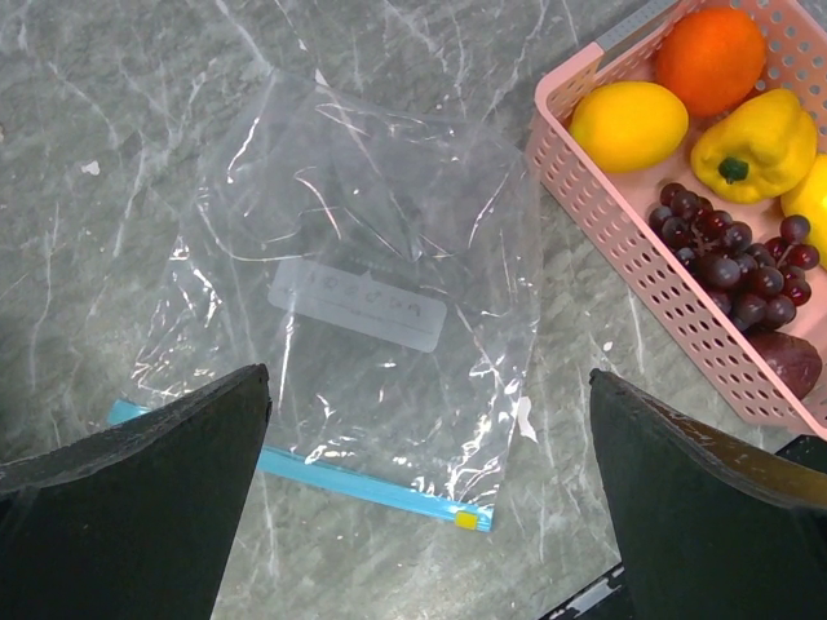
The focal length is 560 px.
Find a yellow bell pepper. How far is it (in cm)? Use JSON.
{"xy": [753, 154], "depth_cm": 39.3}
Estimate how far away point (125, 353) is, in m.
0.379
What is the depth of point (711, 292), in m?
0.366
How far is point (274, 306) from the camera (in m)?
0.396
